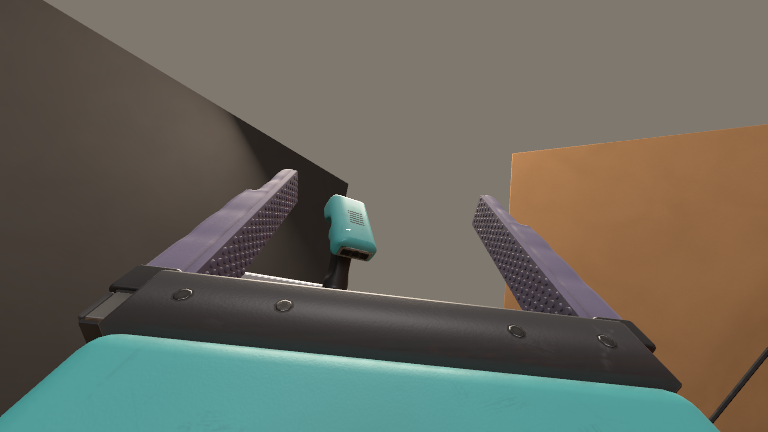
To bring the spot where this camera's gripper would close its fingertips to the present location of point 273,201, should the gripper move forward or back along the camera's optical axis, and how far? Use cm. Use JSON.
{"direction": "back", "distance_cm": 5.1}

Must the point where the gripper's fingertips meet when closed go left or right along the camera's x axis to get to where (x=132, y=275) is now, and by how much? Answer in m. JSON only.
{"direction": "left", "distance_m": 0.077}

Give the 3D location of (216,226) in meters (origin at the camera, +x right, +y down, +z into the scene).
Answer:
(-0.069, 0.004, 0.118)

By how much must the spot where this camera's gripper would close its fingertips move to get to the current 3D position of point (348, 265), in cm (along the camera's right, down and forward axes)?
(-8.8, 13.1, 48.2)

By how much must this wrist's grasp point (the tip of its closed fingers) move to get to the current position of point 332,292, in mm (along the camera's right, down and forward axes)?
(-17, 33, -131)

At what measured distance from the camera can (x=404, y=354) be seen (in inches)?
2.46

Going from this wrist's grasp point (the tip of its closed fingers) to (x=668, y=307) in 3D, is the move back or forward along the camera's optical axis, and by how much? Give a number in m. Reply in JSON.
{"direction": "forward", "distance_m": 1.165}

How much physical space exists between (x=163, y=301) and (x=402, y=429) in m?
0.059

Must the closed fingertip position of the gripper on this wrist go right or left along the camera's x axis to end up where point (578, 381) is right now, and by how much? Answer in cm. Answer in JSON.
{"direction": "right", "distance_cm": 4.0}

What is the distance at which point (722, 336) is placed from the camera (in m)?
1.258

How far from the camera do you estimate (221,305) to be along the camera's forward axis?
6.8 centimetres

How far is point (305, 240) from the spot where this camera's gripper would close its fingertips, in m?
3.356

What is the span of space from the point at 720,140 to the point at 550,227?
86.7cm

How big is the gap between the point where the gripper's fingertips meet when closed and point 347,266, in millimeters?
506

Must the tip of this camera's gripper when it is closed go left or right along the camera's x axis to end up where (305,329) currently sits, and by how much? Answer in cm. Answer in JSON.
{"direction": "left", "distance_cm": 2.1}

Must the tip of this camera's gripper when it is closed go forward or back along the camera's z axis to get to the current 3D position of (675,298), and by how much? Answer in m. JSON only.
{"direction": "forward", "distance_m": 1.161}

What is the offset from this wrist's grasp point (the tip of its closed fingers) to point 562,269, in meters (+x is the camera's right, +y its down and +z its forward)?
(0.074, 0.036, -0.083)

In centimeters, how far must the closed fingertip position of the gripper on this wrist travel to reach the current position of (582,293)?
12.9

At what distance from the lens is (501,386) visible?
0.190ft

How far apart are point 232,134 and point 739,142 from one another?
3.425m
